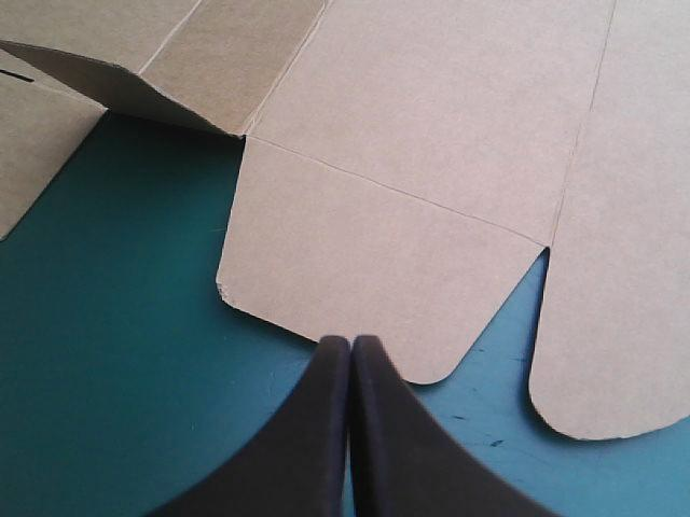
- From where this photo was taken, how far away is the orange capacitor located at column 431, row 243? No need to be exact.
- Not in frame.
